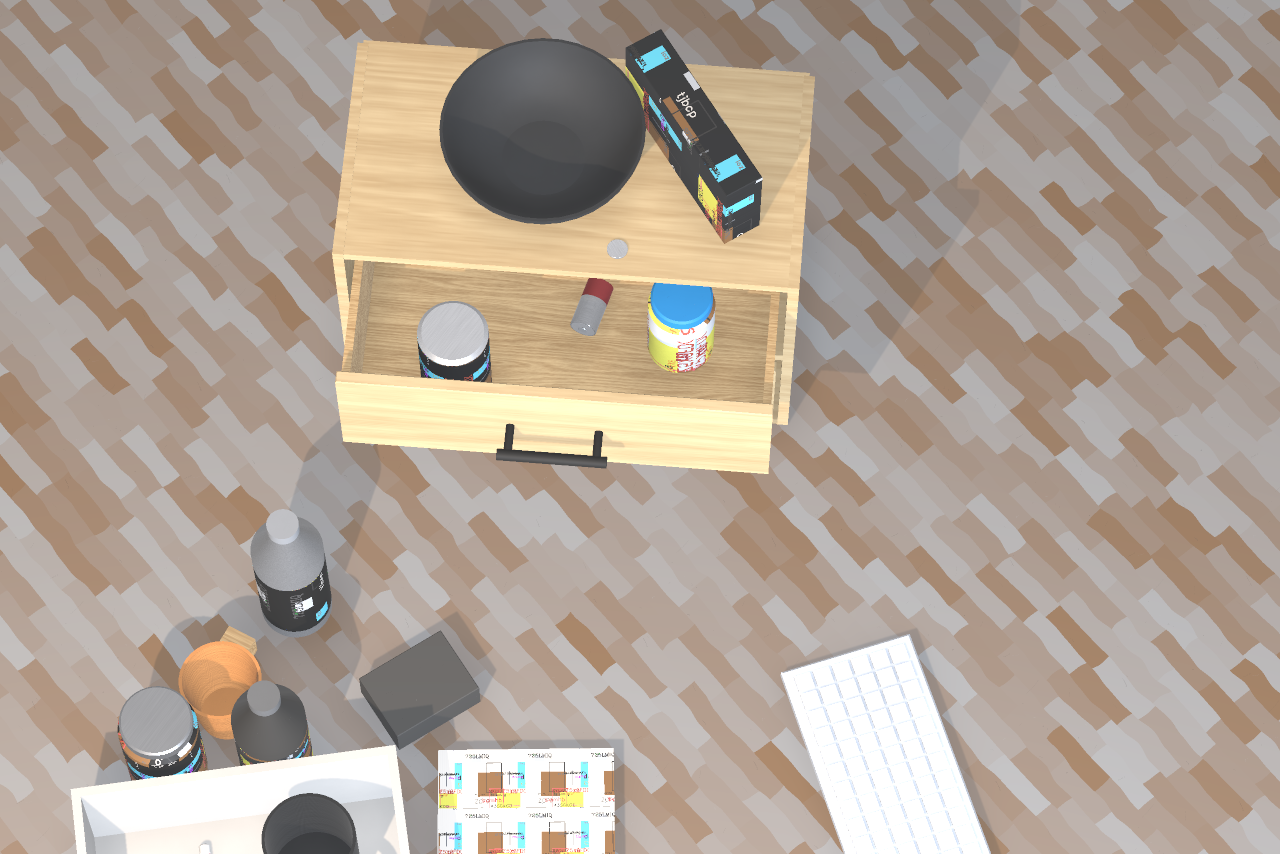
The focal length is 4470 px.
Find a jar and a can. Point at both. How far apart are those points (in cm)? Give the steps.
Jar: at (160, 735), depth ≈ 410.5 cm
Can: at (454, 343), depth ≈ 410.3 cm
Gap in the image plane ≈ 45.0 cm
Depth gap = 410.5 - 410.3 = 0.2 cm
Total distance = sqrt(gap in the image plane^2 + depth gap^2) = sqrt(45.0^2 + 0.2^2) = 45.0 cm
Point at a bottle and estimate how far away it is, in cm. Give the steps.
Pixel: (291, 574)
Edge pixels: (256, 580), (326, 566)
Size in pixels = sqrt((326 - 256)^2 + (580 - 566)^2) = 71 px
Physical size ≈ 6.6 cm
Distance = focal length * physical size / size in pixels = 4470 * 6.6 / 71 = 415.5 cm
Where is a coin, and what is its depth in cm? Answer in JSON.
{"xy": [617, 249], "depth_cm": 411.4}
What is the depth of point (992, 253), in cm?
445.9
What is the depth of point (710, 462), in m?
4.172
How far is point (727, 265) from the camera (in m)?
4.110
